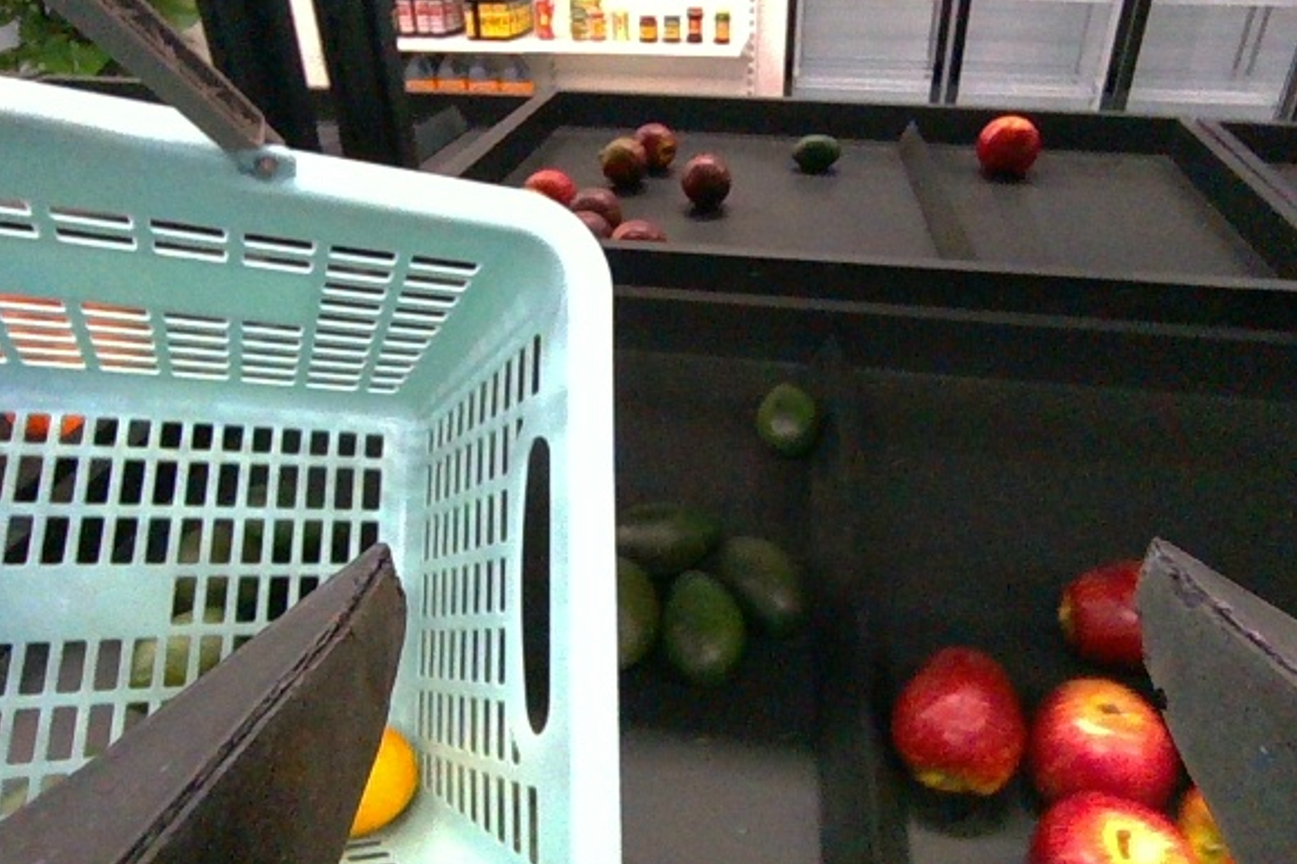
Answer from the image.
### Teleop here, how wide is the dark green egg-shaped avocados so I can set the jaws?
about 6.8 cm

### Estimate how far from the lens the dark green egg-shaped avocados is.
about 62.8 cm

